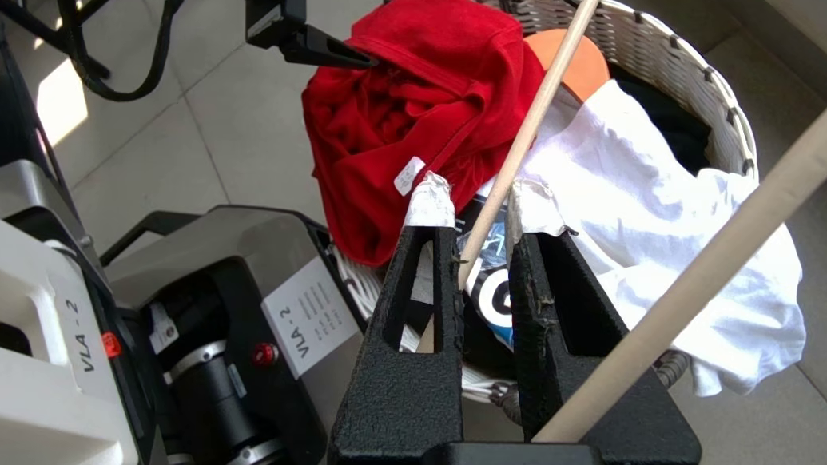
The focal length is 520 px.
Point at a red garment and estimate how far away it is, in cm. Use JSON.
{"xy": [431, 107], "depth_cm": 41.0}
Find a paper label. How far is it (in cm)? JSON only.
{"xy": [304, 307], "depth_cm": 57.7}
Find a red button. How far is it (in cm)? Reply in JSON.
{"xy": [112, 347], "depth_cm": 45.3}
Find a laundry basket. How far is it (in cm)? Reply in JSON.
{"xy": [638, 41], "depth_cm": 44.2}
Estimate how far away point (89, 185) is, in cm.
114.7
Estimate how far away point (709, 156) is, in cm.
44.3
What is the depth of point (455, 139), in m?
0.385
